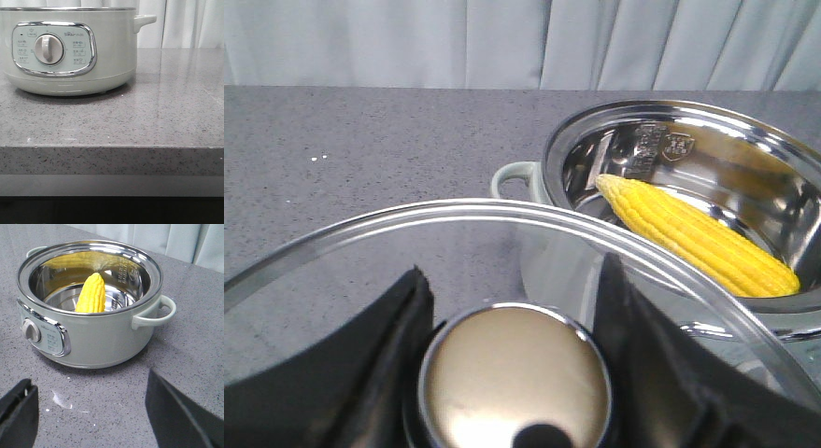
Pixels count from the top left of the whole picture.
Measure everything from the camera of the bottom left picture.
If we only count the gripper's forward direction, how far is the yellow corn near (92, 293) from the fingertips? 0.30 m.
